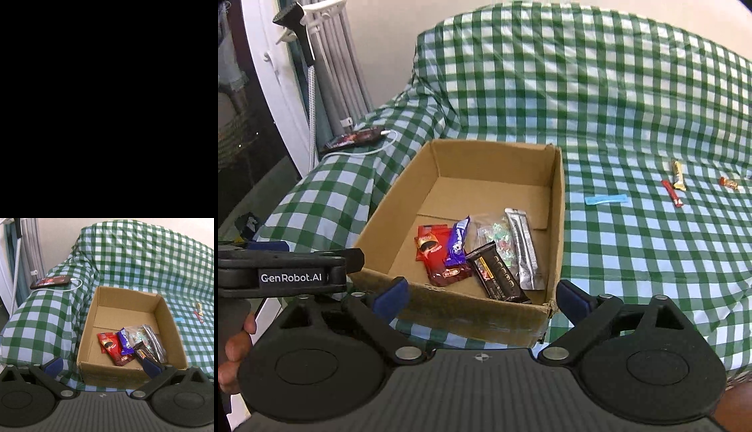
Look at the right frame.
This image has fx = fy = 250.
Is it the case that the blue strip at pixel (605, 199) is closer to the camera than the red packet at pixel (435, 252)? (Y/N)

N

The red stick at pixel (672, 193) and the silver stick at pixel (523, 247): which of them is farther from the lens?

The red stick

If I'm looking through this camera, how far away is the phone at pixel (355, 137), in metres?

0.508 m

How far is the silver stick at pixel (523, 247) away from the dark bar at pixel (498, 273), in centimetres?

6.3 cm

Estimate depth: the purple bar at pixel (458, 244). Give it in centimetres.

40.8 cm

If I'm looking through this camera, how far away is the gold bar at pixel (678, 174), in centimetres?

53.0 cm

